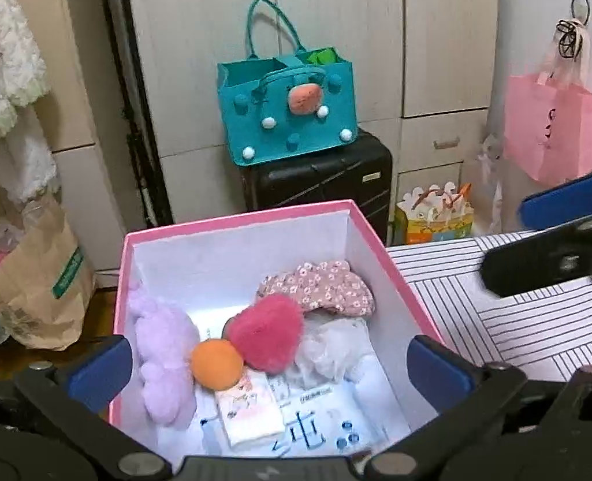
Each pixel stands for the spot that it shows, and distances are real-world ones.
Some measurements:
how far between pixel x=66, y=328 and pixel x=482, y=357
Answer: Roughly 98.2 centimeters.
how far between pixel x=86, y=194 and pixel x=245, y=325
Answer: Roughly 104.8 centimeters.
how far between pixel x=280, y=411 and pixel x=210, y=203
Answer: Roughly 93.6 centimeters.
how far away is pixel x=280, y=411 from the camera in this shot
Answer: It's roughly 29.5 centimeters from the lens.
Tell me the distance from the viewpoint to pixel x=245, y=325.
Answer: Looks like 31.2 centimeters.
